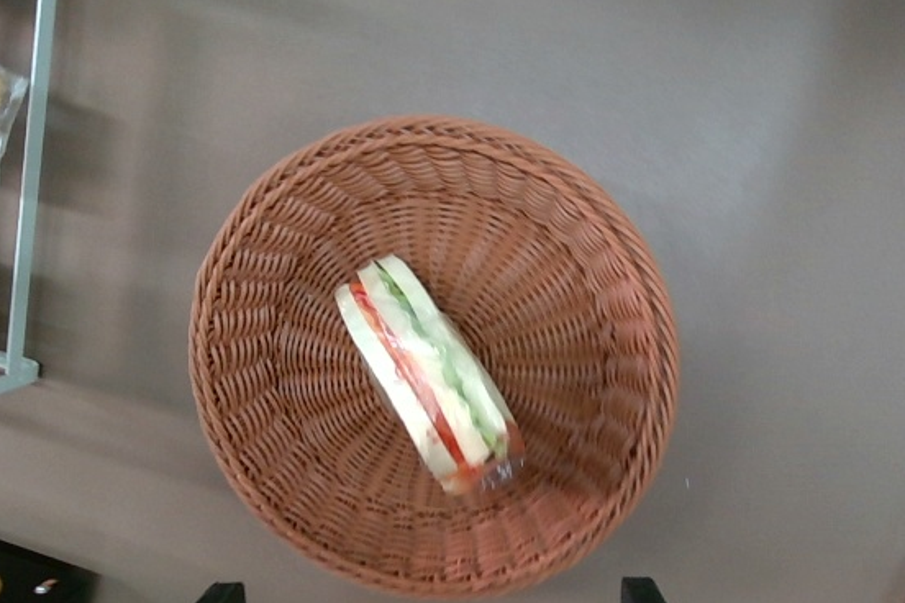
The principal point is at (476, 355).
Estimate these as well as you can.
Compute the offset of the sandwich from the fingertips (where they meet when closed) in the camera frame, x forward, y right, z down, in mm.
(164, -4, -32)
